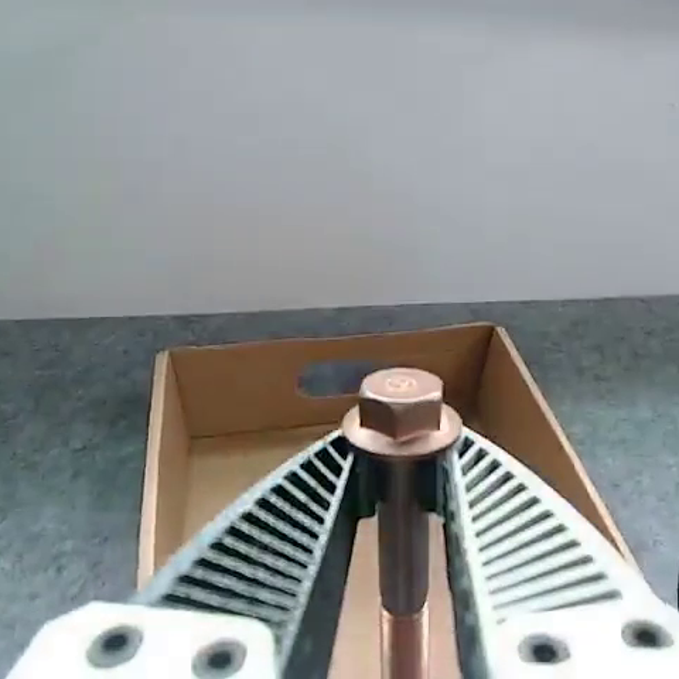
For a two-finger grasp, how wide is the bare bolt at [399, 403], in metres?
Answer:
0.015 m, roughly.
